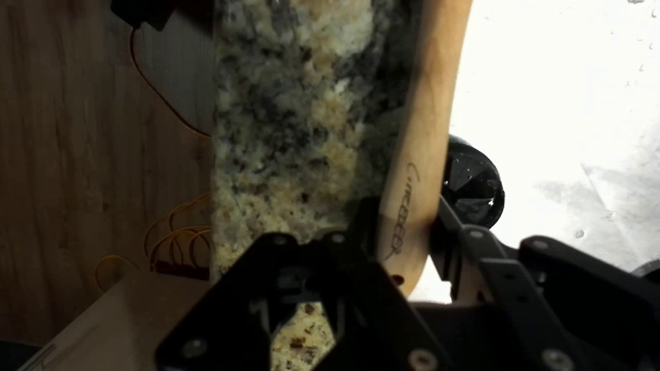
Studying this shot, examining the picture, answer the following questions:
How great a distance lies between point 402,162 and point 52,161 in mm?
1314

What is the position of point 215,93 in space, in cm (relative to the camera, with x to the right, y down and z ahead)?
(-4.9, -3.9, 15.8)

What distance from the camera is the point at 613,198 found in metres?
0.312

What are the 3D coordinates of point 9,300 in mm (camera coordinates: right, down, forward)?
(-1118, 396, 1310)

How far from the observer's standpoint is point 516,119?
0.300m

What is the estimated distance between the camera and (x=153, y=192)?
112.5 cm

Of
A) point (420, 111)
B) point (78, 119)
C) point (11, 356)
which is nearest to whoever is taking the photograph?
point (420, 111)

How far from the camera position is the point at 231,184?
169mm

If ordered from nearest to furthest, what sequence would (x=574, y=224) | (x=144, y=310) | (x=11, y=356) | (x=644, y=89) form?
(x=644, y=89), (x=574, y=224), (x=144, y=310), (x=11, y=356)

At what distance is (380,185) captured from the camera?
0.162m

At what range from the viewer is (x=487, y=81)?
0.294 metres

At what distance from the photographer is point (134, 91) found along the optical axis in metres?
1.034

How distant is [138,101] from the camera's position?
3.418 feet

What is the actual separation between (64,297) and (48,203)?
13.45 inches

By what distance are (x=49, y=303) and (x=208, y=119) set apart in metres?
0.899

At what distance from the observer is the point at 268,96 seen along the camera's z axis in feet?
0.507

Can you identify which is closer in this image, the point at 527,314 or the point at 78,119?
the point at 527,314

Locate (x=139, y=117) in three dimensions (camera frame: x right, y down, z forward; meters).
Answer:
(-0.539, -0.192, 1.057)

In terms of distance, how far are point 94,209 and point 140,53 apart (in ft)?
1.665

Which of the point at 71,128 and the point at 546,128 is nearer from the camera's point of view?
the point at 546,128

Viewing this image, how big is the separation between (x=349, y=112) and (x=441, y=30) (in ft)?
0.147

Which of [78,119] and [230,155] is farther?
[78,119]

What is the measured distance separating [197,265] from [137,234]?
8.24 inches
